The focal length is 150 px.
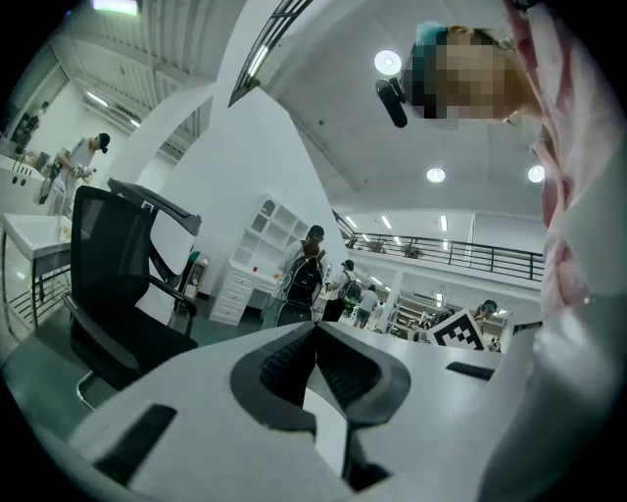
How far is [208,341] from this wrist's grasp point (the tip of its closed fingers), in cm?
166.9

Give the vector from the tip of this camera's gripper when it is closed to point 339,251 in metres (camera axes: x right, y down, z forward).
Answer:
(0.652, -0.016, 3.474)

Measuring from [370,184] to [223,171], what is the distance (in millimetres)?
6249

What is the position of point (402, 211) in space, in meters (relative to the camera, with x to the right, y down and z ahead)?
(3.826, -1.656, 5.633)

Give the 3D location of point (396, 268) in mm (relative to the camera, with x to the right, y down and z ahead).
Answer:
(2742, 598, 4438)

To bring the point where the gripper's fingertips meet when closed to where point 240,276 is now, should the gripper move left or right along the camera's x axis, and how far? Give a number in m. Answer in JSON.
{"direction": "left", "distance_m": 0.883}

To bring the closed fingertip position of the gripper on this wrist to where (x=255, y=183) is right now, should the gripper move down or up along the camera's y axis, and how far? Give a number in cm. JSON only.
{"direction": "up", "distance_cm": 109.0}

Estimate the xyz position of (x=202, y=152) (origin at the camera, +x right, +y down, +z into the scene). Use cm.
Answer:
(-155.2, -137.5, 155.8)

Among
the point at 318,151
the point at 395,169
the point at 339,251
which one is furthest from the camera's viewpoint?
the point at 318,151

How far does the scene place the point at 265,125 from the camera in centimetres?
201.8

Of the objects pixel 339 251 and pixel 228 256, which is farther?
pixel 339 251

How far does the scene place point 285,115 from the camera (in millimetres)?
2181

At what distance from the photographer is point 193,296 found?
127.4cm

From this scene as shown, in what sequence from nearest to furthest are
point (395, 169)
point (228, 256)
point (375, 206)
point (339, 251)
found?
1. point (228, 256)
2. point (339, 251)
3. point (395, 169)
4. point (375, 206)

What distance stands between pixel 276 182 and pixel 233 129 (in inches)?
43.86

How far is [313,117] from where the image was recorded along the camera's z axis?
4.228 meters

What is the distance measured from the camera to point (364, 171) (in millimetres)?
5657

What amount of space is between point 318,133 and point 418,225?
603.3 centimetres

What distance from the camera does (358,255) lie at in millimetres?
5557

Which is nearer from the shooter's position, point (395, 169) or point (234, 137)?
point (234, 137)

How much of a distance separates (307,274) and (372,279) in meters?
6.685

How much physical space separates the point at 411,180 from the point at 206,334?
7.173 metres

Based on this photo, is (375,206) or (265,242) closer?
(265,242)

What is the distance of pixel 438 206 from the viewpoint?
14.889 feet

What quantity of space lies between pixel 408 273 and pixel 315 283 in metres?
4.095

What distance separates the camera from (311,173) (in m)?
2.736

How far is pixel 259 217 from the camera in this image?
208.1 cm
